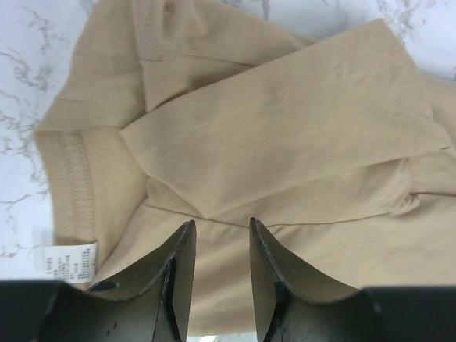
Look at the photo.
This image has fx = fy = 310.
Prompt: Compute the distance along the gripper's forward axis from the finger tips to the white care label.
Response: 0.013 m

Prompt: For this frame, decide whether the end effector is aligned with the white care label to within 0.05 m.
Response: no

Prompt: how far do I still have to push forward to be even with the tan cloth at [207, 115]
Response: 0.074 m

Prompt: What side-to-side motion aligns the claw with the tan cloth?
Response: left by 0.009 m

